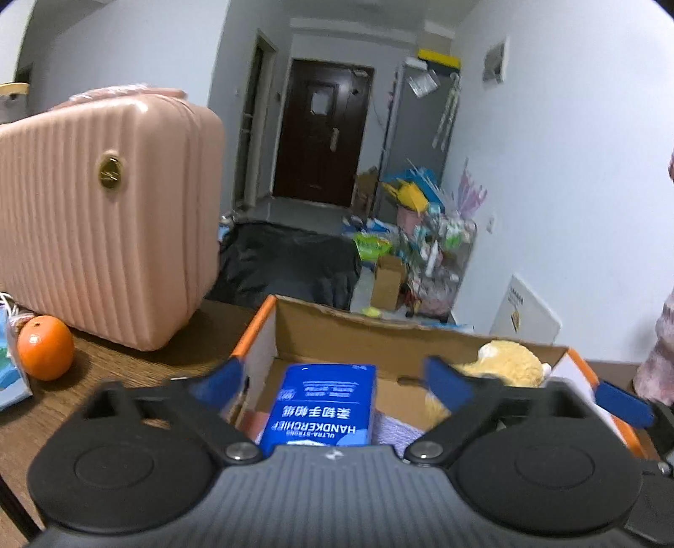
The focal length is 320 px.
Taking the pink mini suitcase @ [110, 187] as reference, does the blue tissue pack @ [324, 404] lie to the right or left of it in the picture?
Answer: right
Compared to the cardboard box @ [391, 272], which way vertically is the blue tissue pack in the image, down or up?
Answer: down
Which side is the pink mini suitcase @ [110, 187] on compared to the cardboard box @ [391, 272] in the image, right or left?
Answer: left
Is the cardboard box @ [391, 272] narrow enough for gripper fingers that max out at 0.36m?
Answer: yep
In the wrist camera image, which vertical direction is the pink mini suitcase @ [110, 187] from the cardboard box @ [391, 272]? Reply with down or up.
Answer: up
Hey, can you tell me whether the cardboard box @ [391, 272] is closer to the camera or farther from it than the pink mini suitcase @ [110, 187]?
Answer: farther
The cardboard box @ [391, 272] is fixed in place. Closer to the camera or farther from it: which way does the blue tissue pack have to go to reach it?
Answer: farther
